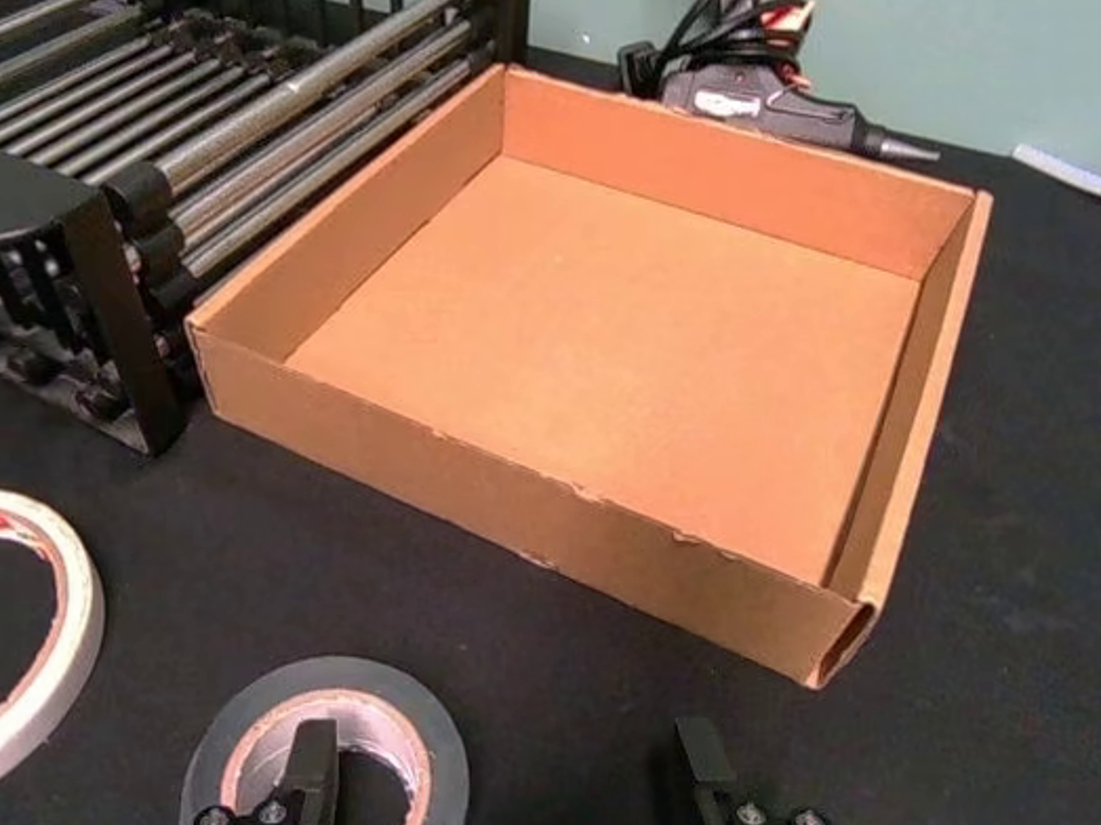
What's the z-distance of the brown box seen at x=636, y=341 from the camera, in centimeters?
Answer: around 29.6 cm
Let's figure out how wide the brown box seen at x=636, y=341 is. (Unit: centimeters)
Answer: around 20.2 cm
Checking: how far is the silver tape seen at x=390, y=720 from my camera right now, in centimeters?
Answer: around 19.0 cm
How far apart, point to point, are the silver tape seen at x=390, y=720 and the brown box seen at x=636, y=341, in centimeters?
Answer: around 16.9 cm
